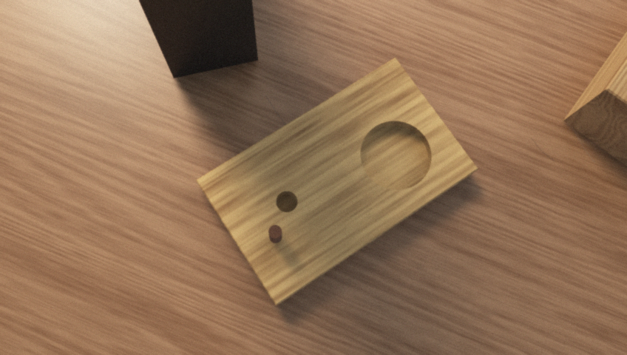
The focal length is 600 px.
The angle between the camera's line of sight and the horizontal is 76°.
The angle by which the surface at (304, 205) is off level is 0°.
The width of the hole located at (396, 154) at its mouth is 1.4 inches.
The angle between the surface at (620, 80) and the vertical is 89°.
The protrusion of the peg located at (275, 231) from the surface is 0.7 inches.
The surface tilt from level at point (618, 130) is 90°.
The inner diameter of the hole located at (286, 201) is 0.4 inches.
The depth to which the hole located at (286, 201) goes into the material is 0.3 inches.
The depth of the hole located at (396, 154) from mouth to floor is 0.3 inches.
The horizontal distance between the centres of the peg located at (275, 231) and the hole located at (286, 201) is 0.7 inches.
